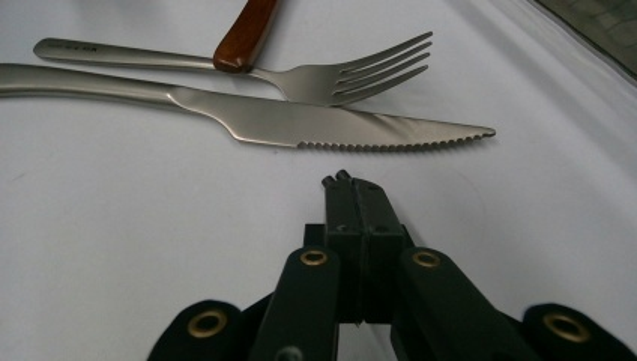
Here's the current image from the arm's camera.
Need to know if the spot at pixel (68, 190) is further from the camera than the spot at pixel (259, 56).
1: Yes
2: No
2
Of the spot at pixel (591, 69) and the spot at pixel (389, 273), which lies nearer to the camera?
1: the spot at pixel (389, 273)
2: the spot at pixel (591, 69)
1
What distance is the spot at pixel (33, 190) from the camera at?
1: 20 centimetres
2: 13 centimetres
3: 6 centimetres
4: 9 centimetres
2
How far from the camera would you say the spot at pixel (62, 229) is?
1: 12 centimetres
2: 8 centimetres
1
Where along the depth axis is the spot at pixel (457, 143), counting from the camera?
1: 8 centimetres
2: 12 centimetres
2
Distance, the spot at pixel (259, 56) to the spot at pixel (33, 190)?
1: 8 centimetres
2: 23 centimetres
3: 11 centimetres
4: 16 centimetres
3
